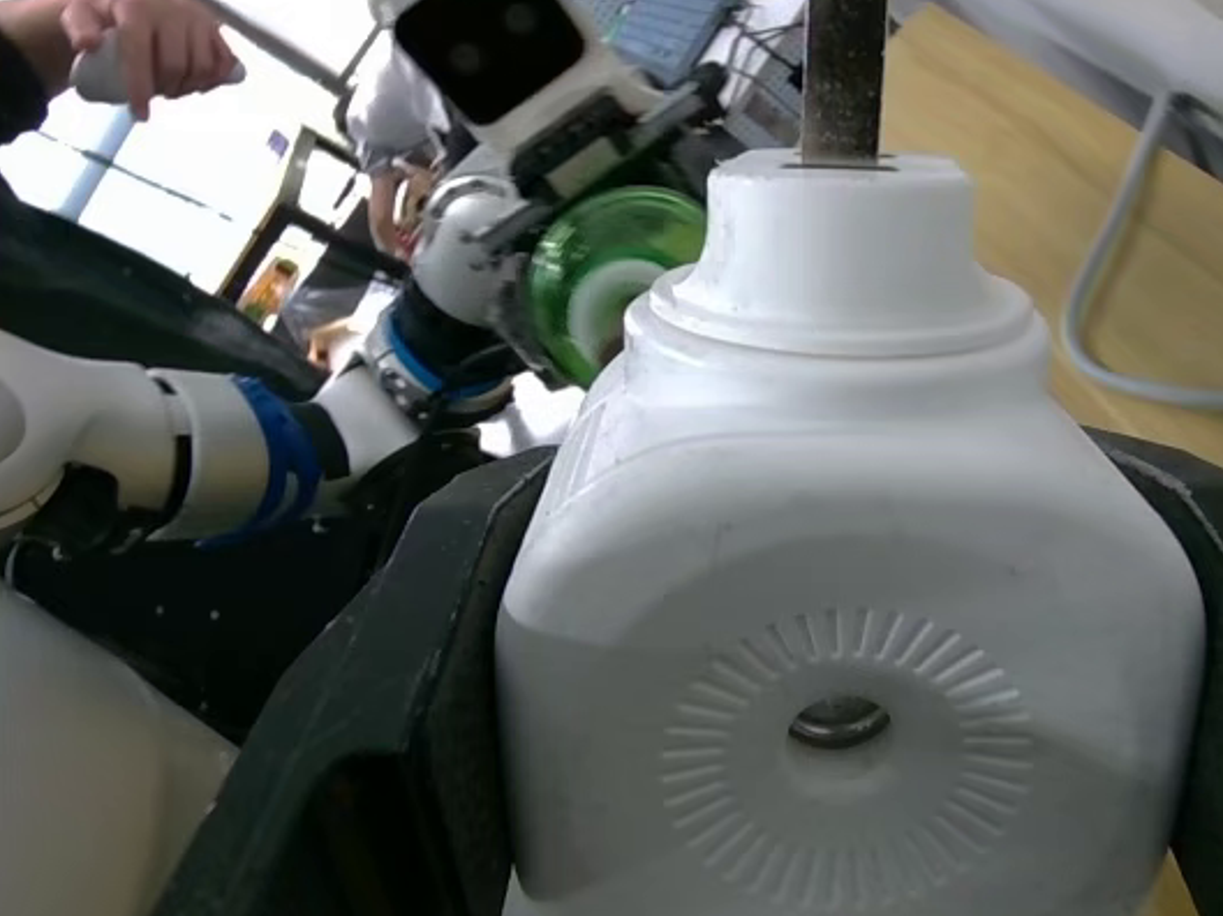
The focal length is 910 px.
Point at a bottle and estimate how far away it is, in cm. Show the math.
Location: (854, 639)
Edge pixels: (525, 540), (1173, 540)
Size in pixels = 1173 − 525 = 648 px
True size ≈ 4.9 cm
Distance = focal length × true size ÷ size in pixels = 910 × 4.9 ÷ 648 = 6.9 cm
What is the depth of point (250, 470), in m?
0.377
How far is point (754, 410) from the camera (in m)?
0.069
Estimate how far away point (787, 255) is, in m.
0.070
